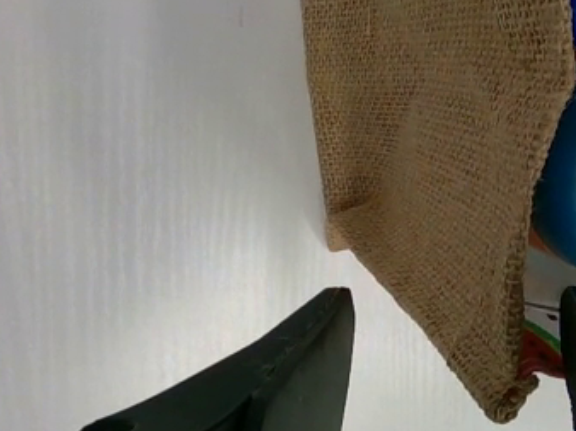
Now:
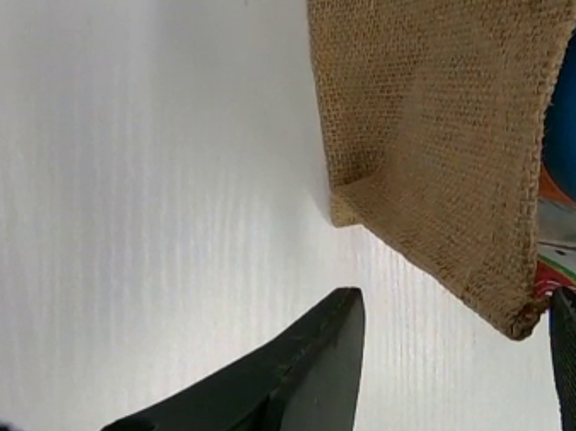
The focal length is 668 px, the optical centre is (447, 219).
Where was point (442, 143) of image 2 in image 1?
[436, 185]
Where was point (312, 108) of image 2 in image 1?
[309, 128]
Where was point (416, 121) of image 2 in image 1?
[412, 155]
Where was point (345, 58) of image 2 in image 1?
[341, 81]
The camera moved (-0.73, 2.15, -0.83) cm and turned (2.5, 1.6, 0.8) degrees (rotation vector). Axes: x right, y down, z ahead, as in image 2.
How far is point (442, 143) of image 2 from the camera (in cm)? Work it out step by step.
In image 1: (436, 185)
Lens distortion: small
With the camera's turn undone = (436, 185) rotated by (-2.5, -1.6, -0.8) degrees = (417, 214)
Parallax in y = 214 − 143 = 71 px
Pixels from centre = 214 − 219 = -5 px
Depth = (focal length × move down − pixels from centre × move ahead) ÷ parallax = (668 × 2.15 − (-5) × (-0.83)) ÷ 71 = (1436.2 − 4.15) ÷ 71 = 1432.05 ÷ 71 = 20.2 cm
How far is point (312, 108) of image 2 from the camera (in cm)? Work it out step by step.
In image 1: (309, 128)
Lens distortion: small
With the camera's turn undone = (309, 128) rotated by (-2.5, -1.6, -0.8) degrees = (289, 159)
Parallax in y = 159 − 108 = 51 px
Pixels from centre = 159 − 219 = -60 px
Depth = (focal length × move down − pixels from centre × move ahead) ÷ parallax = (668 × 2.15 − (-60) × (-0.83)) ÷ 51 = (1436.2 − 49.8) ÷ 51 = 1386.4 ÷ 51 = 27.2 cm
